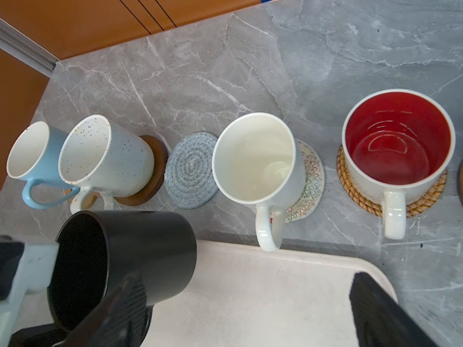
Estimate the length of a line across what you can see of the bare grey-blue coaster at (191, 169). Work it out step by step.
Actual size ~ 10.8 cm
Opposite edges: (190, 134), (191, 209)
Size in the image = sqrt((191 - 190)**2 + (209 - 134)**2) = 75 px
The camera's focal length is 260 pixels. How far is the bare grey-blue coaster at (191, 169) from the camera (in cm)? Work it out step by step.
Depth = focal length * actual size / size in the image = 260 * 10.8 / 75 = 37.4 cm
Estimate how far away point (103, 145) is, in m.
0.401
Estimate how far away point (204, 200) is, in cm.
36.1
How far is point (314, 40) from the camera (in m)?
0.401
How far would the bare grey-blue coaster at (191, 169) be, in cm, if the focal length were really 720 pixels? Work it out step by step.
Depth = focal length * actual size / size in the image = 720 * 10.8 / 75 = 103.7 cm
